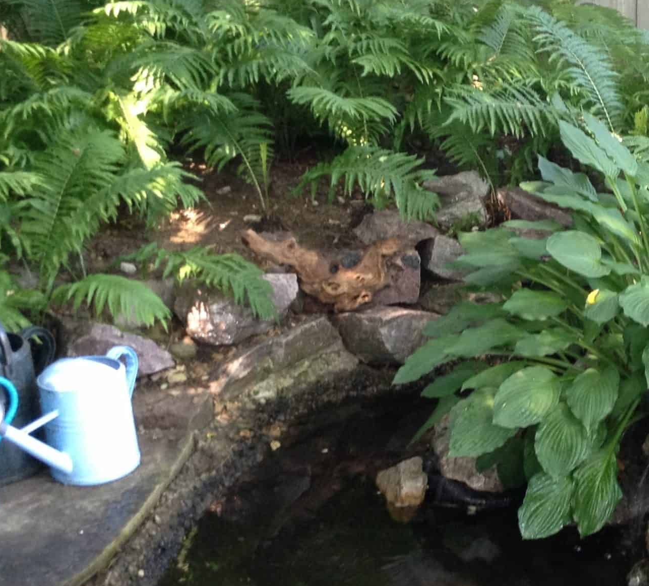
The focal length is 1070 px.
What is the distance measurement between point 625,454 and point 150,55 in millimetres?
2508

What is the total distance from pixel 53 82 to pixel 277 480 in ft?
6.44

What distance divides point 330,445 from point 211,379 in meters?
0.54

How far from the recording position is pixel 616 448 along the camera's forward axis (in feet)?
10.7

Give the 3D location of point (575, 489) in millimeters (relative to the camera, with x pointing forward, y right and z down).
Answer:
(3136, 749, 587)

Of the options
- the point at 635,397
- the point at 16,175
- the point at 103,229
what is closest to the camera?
the point at 635,397

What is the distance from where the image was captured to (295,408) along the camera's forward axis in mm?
4427

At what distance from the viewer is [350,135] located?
5017 mm

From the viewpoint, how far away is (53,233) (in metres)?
4.18

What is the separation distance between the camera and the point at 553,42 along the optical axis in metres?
4.92

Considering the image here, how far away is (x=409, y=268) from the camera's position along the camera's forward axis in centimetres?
480

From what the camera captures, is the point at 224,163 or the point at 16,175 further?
the point at 224,163

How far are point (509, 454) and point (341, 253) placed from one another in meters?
1.66

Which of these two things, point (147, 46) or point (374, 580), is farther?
point (147, 46)

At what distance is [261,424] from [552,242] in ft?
5.23

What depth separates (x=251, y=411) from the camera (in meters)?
4.30

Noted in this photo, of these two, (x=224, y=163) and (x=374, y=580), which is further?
(x=224, y=163)

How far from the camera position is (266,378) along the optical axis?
4432mm

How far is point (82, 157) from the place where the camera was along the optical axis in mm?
4218

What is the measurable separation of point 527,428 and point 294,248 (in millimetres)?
1643

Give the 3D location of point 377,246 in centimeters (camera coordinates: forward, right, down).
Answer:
(478, 24, -20)

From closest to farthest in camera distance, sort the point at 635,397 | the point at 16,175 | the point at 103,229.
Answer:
1. the point at 635,397
2. the point at 16,175
3. the point at 103,229

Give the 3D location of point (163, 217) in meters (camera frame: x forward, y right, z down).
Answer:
(4.82, -0.70, -0.33)
